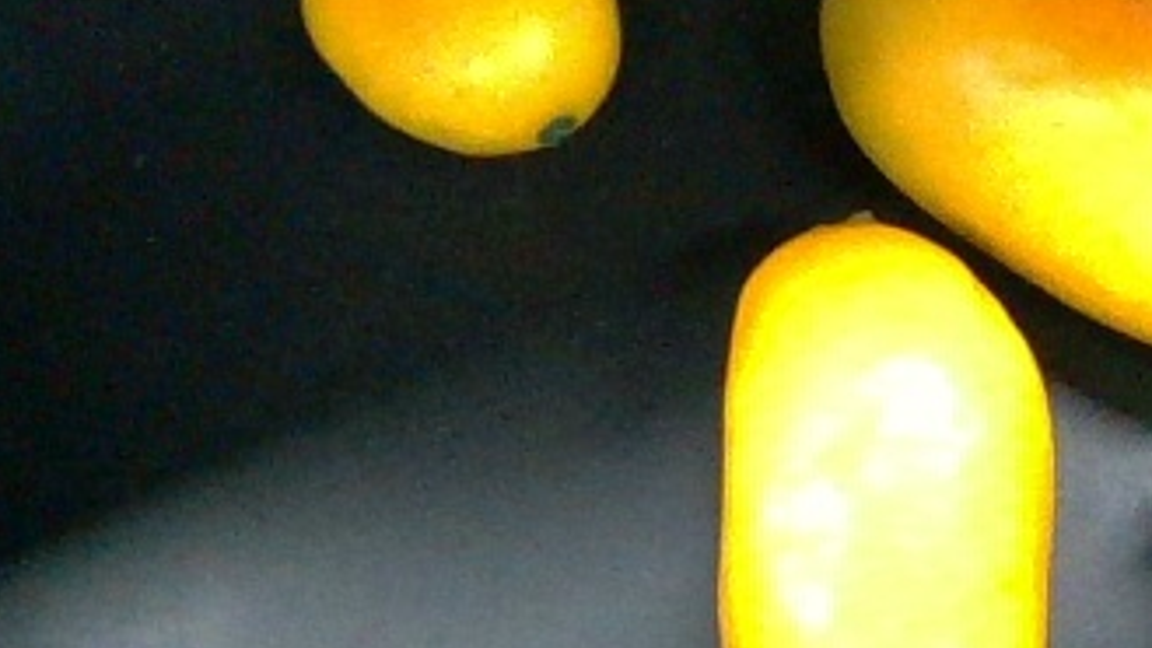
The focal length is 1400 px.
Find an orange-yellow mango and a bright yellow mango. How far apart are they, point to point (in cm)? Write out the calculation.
Orange-yellow mango: pixel (1080, 96), depth ≈ 25.6 cm
Bright yellow mango: pixel (884, 544), depth ≈ 23.7 cm
Gap in the image plane ≈ 9.0 cm
Depth gap = 25.6 − 23.7 = 1.9 cm
Distance = √(gap in the image plane² + depth gap²) = √(9.0² + 1.9²) = 9.2 cm
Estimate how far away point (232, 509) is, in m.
0.305
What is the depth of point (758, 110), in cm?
31.5
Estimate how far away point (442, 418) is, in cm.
30.3
